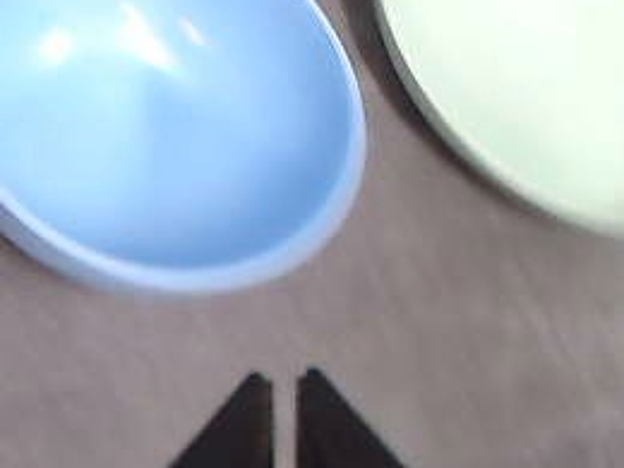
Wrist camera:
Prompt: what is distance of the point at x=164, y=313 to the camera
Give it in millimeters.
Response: 361

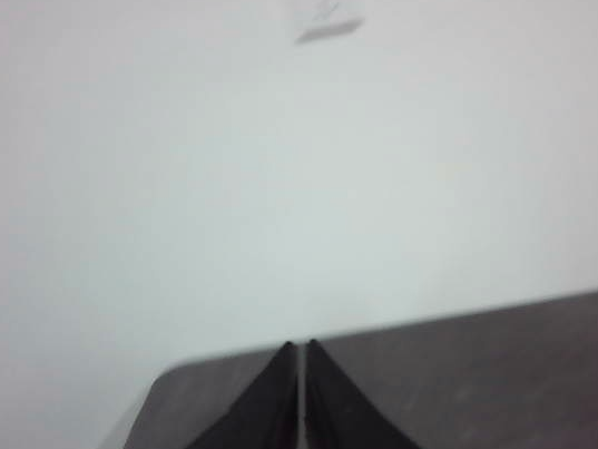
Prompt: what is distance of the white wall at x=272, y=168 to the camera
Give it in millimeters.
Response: 733

